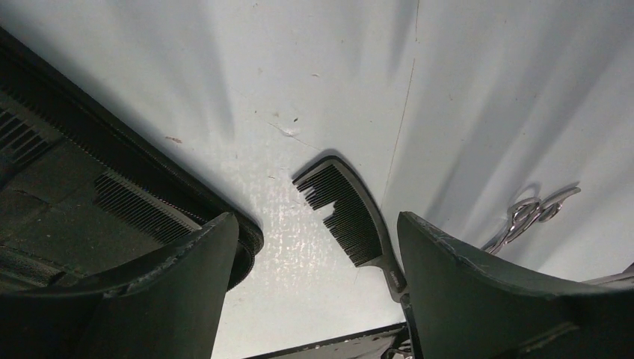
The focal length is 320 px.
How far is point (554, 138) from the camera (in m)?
0.228
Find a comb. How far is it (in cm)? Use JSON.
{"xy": [329, 183], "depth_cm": 19.5}
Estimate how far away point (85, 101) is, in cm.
12.4
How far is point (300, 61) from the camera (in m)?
0.145
